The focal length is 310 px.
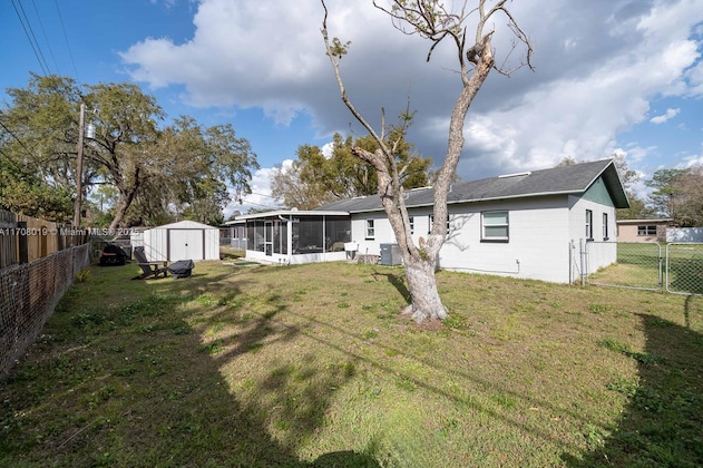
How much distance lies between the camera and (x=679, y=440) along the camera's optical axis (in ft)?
8.20

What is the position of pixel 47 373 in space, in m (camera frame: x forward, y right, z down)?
(3.72, -3.63, 1.67)

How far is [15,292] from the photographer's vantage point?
408 cm

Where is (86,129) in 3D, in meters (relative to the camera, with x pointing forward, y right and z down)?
(15.58, -13.29, -5.23)

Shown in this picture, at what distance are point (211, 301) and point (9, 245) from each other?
12.0ft

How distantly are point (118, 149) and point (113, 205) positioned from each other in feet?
62.7

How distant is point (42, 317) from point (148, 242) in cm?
1591

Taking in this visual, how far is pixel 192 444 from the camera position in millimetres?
2588

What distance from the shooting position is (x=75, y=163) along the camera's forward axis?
23.4m

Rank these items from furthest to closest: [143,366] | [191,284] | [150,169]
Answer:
[150,169] → [191,284] → [143,366]

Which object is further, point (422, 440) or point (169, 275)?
point (169, 275)

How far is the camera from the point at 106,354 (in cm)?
436

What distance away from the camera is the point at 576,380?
11.5ft

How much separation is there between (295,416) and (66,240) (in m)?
11.4

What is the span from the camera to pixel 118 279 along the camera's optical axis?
1104 cm

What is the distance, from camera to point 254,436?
269cm

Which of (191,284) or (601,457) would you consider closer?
(601,457)

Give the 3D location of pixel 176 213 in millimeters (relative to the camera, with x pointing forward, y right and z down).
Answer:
(36667, -20651, -2444)

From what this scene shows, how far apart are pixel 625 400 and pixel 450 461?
211 centimetres

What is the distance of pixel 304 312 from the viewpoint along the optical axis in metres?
6.45

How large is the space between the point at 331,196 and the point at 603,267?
25405 mm

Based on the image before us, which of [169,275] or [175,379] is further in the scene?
[169,275]

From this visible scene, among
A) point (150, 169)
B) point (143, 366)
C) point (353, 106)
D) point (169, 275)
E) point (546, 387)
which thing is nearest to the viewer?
point (546, 387)
